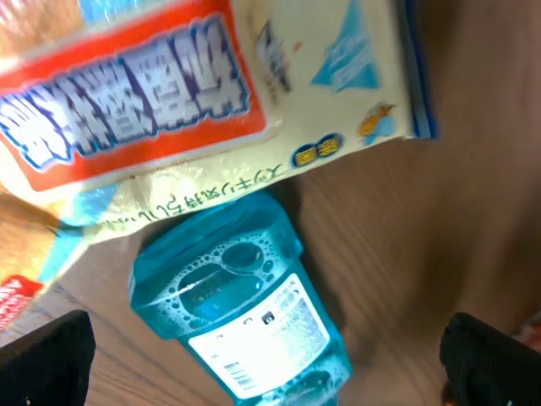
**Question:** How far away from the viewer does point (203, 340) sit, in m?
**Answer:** It's roughly 0.162 m from the lens.

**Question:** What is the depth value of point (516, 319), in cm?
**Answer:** Looks like 33.6 cm.

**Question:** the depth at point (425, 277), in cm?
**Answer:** 26.1 cm, roughly.

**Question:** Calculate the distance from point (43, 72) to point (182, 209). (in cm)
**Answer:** Straight line: 5.8 cm.

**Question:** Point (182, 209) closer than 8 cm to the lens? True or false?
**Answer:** false

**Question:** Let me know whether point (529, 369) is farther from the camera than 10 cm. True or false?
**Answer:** false

